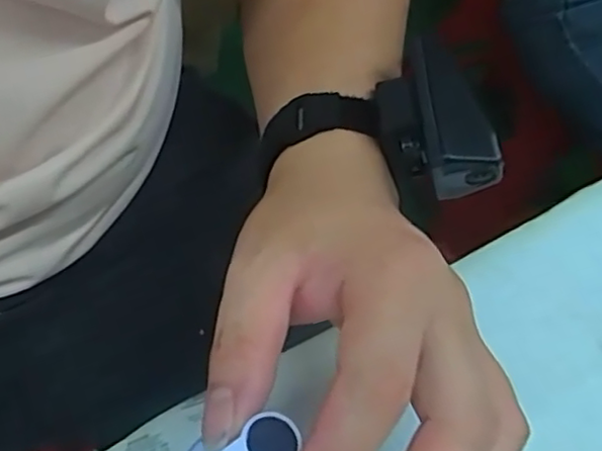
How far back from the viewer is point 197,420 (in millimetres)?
280

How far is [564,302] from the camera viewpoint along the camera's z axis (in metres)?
0.351

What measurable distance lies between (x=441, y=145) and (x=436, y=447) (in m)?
0.119

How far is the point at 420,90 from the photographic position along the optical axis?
281mm

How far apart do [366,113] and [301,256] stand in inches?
3.41

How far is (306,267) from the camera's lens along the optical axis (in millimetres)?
219

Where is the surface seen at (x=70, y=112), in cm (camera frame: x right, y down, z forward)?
(-10.5, -5.1, 27.5)

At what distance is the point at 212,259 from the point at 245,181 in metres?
0.064

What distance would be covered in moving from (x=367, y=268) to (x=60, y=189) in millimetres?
147

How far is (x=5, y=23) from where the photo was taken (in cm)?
24.1

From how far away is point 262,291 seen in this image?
21.5 cm

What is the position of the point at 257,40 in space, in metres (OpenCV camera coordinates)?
(-0.026, -0.103, 0.350)

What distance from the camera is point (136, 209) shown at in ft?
1.199

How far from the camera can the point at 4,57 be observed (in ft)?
0.814

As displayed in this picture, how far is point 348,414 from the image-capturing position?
0.601 feet

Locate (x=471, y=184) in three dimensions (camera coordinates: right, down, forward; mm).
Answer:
(68, -17, 272)
